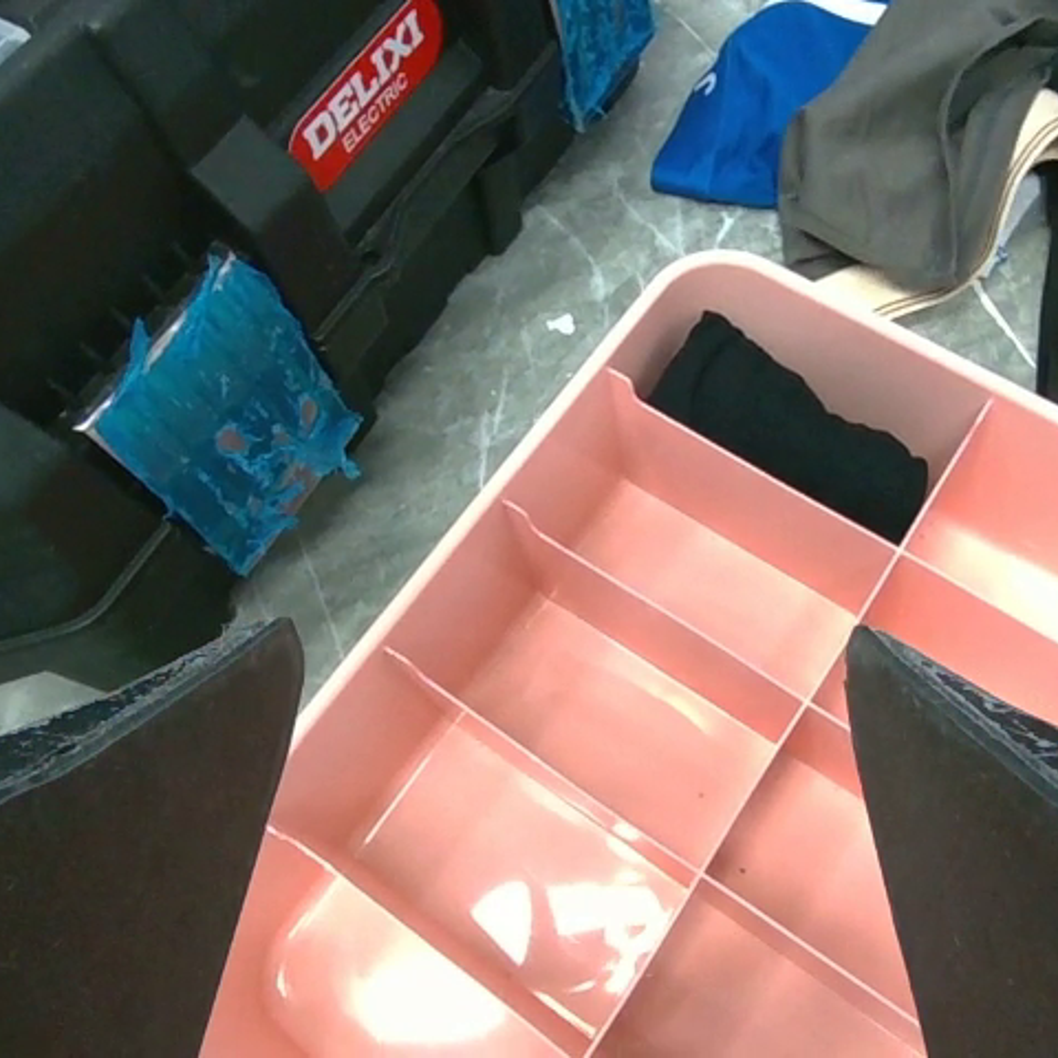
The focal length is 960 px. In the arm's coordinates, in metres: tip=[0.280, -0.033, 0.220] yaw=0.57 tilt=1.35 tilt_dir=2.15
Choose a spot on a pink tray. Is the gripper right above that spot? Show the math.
Pink tray: pixel (567, 876)
Where the gripper would land: (620, 842)
Error right in the picture ≈ -0.019 m
Error up in the picture ≈ -0.011 m
Picture right, in the arm's axes = (cos(yaw), sin(yaw)) = (cos(0.57), sin(0.57)) = (0.842, 0.540)
Picture up, in the arm's axes = (-sin(yaw), cos(yaw)) = (-0.540, 0.842)
Move = error right × picture right + error up × picture up = -0.019 × (0.842, 0.540) + (-0.011) × (-0.540, 0.842) = (-0.010, -0.020) m
Goal = tip + move = (0.280, -0.033) + (-0.010, -0.020) = (0.270, -0.053) m
Length of the move = √((-0.010)² + (-0.020)²) = 0.022 m
Lined up (within 0.02 m)? 0.022 ≥ 0.02, so no
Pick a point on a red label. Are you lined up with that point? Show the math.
Red label: pixel (386, 71)
Where the gripper would land: (620, 842)
Error right in the picture ≈ -0.069 m
Error up in the picture ≈ 0.211 m
Picture right, in the arm's axes = (cos(yaw), sin(yaw)) = (cos(0.57), sin(0.57)) = (0.842, 0.540)
Picture up, in the arm's axes = (-sin(yaw), cos(yaw)) = (-0.540, 0.842)
Move = error right × picture right + error up × picture up = -0.069 × (0.842, 0.540) + 0.211 × (-0.540, 0.842) = (-0.172, 0.140) m
Goal = tip + move = (0.280, -0.033) + (-0.172, 0.140) = (0.108, 0.107) m
Length of the move = √((-0.172)² + 0.140²) = 0.222 m
Lined up (within 0.02 m)? 0.222 ≥ 0.02, so no
